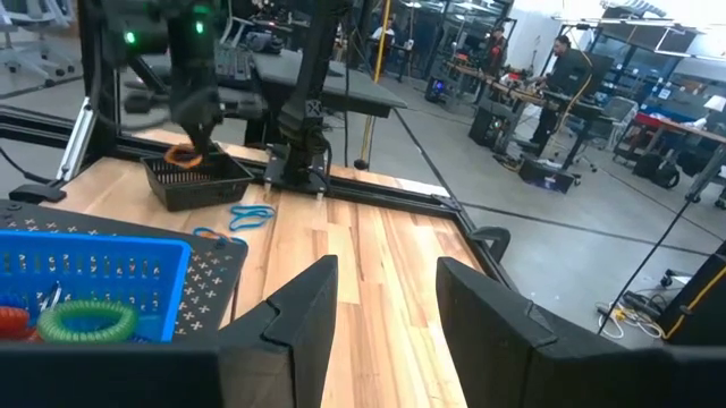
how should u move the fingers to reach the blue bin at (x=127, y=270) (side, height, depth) left 16.1cm / down 6.6cm / forward 11.1cm
